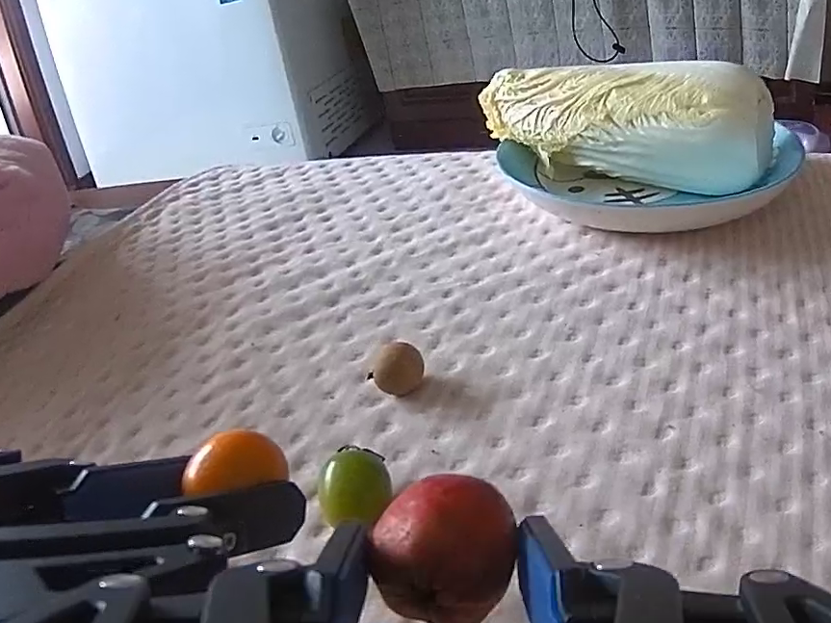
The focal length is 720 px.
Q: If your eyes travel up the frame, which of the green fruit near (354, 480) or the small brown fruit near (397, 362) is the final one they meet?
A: The small brown fruit.
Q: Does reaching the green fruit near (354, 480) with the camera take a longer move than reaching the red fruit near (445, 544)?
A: Yes.
